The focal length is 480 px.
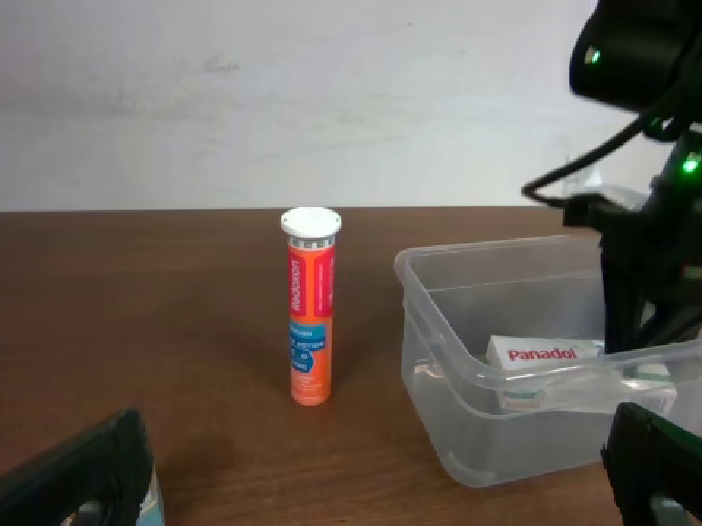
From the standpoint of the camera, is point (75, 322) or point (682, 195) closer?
point (682, 195)

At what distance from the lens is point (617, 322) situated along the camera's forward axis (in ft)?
0.940

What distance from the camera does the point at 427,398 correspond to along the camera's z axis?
0.301m

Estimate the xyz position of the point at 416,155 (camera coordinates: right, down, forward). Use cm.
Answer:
(8.7, -14.2, 62.3)

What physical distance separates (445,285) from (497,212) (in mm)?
340

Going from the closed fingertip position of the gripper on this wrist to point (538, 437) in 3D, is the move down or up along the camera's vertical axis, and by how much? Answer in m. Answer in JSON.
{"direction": "down", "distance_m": 0.065}

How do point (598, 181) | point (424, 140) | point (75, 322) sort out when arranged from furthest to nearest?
point (424, 140) > point (75, 322) > point (598, 181)

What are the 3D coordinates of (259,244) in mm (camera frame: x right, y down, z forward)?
(-100, -20, 537)

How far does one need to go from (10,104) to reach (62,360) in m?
0.332

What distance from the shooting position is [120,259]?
494 millimetres

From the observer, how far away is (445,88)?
586mm

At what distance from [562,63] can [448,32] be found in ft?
0.529

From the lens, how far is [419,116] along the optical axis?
59.9cm

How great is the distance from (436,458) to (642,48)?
26.0 cm

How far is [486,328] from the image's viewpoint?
38.0 cm

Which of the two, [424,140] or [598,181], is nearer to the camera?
[598,181]

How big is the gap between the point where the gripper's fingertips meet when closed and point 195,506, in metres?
0.215

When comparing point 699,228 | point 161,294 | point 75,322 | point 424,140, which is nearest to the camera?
point 699,228

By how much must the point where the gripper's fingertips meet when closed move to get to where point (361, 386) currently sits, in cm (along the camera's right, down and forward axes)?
(0.3, 5.6, 25.3)

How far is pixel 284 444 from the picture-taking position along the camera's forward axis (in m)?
0.300

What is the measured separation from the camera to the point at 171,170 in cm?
58.8

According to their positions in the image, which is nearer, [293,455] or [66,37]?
[293,455]

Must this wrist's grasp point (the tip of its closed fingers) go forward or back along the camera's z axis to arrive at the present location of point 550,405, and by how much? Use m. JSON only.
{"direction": "forward", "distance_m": 0.150}

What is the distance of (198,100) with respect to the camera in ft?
1.821

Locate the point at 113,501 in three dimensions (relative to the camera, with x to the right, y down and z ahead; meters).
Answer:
(-0.042, 0.042, 0.086)

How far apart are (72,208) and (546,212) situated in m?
0.619

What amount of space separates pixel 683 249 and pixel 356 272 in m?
0.306
